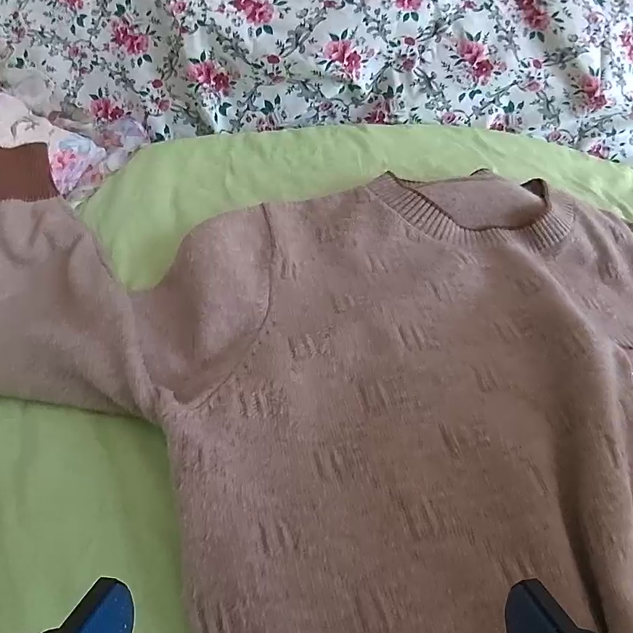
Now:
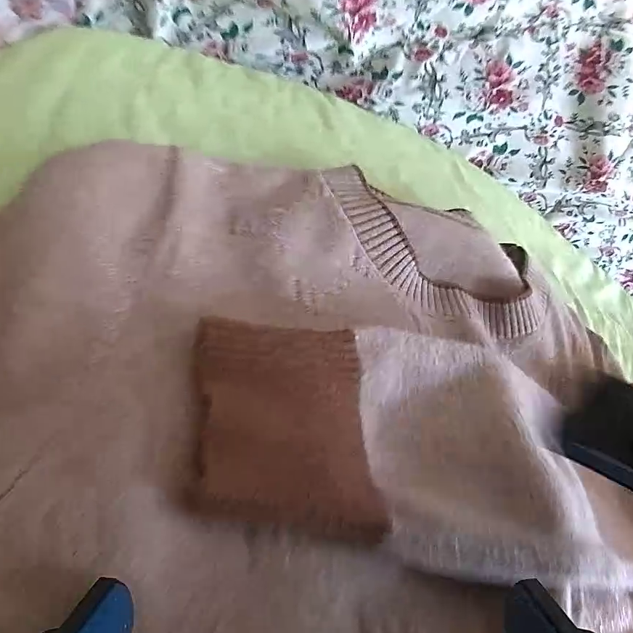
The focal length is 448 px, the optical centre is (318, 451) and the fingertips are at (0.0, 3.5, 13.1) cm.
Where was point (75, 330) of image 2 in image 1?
[239, 317]
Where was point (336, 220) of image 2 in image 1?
[385, 212]
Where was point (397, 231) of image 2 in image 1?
[429, 204]
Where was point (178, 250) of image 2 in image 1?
[287, 262]
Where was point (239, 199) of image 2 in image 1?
[317, 221]
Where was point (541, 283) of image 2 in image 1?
[564, 198]
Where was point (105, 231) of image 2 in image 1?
[238, 263]
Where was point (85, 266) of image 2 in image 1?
[233, 284]
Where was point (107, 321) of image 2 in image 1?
[257, 309]
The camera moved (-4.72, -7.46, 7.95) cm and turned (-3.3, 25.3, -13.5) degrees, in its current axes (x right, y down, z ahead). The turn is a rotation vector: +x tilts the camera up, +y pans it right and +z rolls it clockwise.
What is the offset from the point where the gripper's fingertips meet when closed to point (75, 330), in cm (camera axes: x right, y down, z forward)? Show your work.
Same point in image 1: (239, 317)
Lens distortion: significant, but it mostly cancels in the depth
With the camera's turn undone = (239, 317) rotated by (3.3, -25.3, 13.5) degrees = (47, 215)
Disparity in y = 215 - 330 = -115 px
Pixels from centre = 215 - 451 = -236 px
Depth = (focal length * move down - pixels from centre * move ahead) / disparity = (448 * (-7.46) - (-236) * 7.95) / (-115) = (-3342.08 - (-1876.2)) / (-115) = -1465.88 / (-115) = 12.7 cm
Right of the camera: about -8.0 cm
Down from the camera: about -3.9 cm
From the fingertips = (right, down, depth) - fingertips = (-8.0, -3.9, 12.7) - (0.0, 3.5, 13.1) = (-8.0, -7.4, -0.4) cm
Between the fingers? no
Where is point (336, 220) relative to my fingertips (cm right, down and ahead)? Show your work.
Same point in image 1: (385, 212)
Lens distortion: too large to triangulate
Depth by eye: about 21.1 cm
Right of the camera: about 0.9 cm
Down from the camera: about -12.0 cm
From the fingertips = (right, down, depth) - fingertips = (0.9, -12.0, 21.1) - (0.0, 3.5, 13.1) = (0.9, -15.5, 8.0) cm
Between the fingers? no
